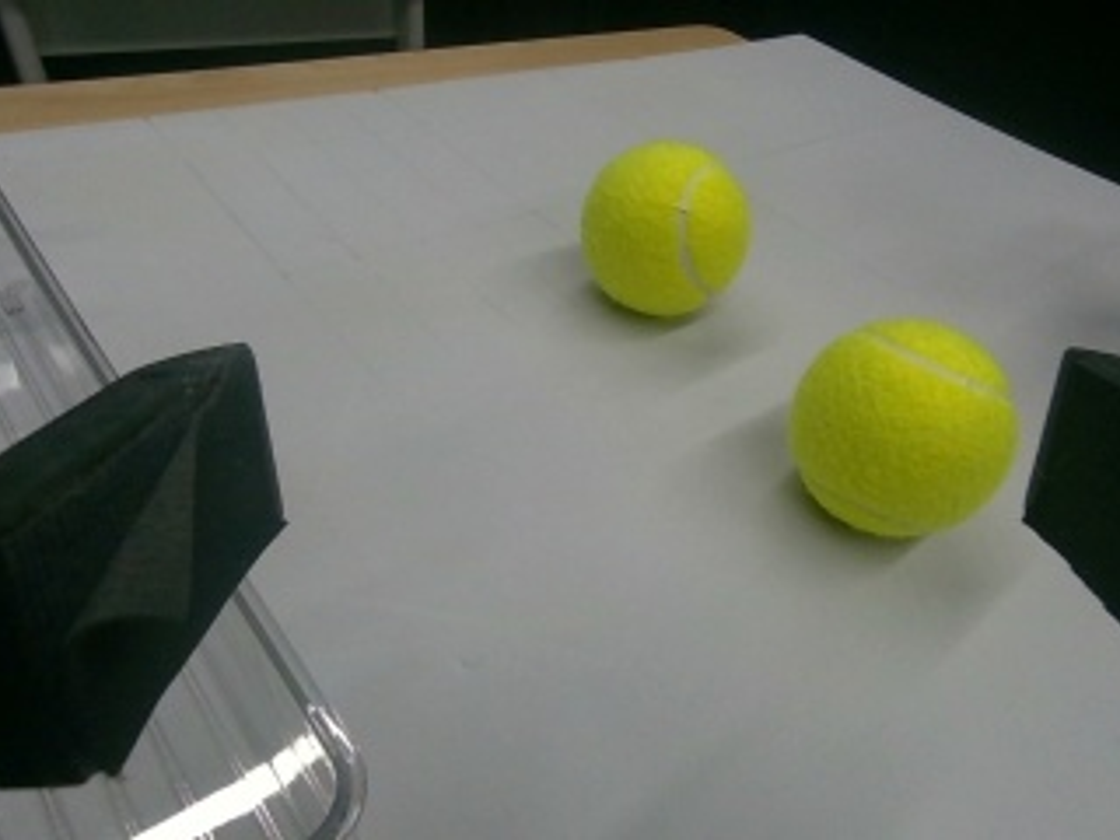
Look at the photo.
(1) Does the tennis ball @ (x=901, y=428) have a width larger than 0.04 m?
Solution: yes
